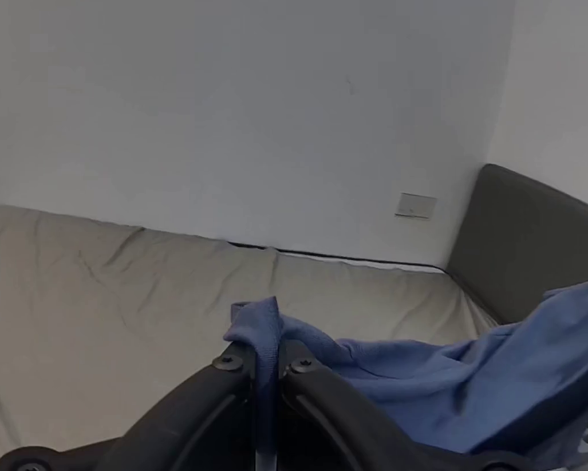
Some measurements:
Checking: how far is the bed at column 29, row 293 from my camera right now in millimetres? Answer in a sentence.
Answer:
The bed at column 29, row 293 sits about 656 mm away.
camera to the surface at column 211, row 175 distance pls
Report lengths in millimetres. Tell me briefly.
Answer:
Estimated at 1089 mm.
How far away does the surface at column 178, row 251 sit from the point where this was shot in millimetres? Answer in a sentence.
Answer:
That's 1058 mm.
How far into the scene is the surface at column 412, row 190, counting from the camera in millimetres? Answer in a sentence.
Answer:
The depth is 1229 mm.
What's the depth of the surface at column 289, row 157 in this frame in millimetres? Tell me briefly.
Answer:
Depth: 1105 mm.
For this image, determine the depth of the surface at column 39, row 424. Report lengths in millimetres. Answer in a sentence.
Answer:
The depth is 393 mm.
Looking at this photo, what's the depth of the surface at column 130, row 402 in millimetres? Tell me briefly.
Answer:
520 mm or so.
